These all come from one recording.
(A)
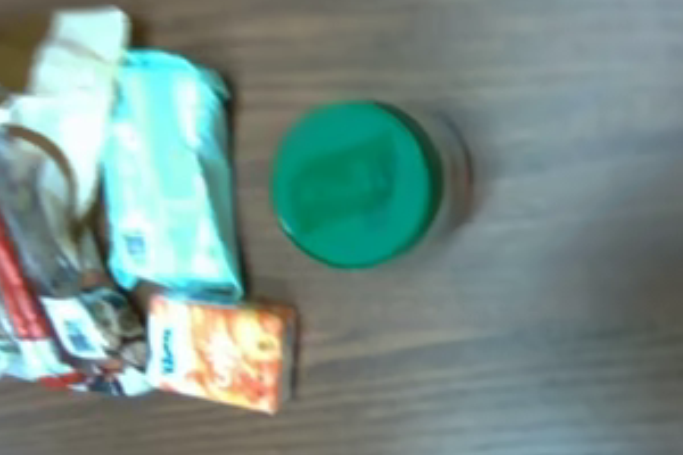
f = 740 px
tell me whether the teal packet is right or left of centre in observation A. left
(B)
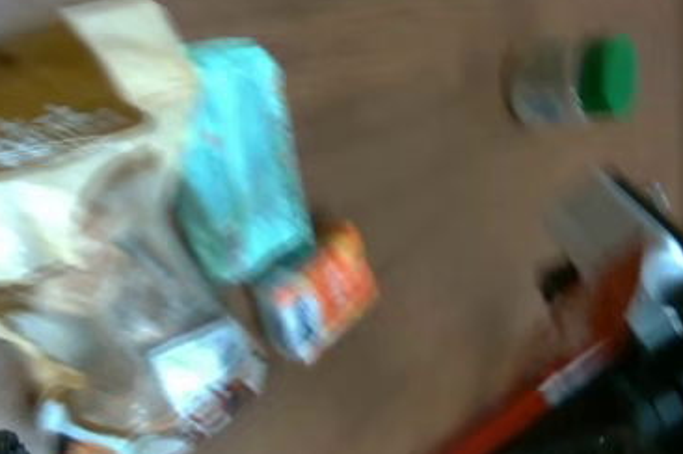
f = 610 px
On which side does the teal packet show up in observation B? left
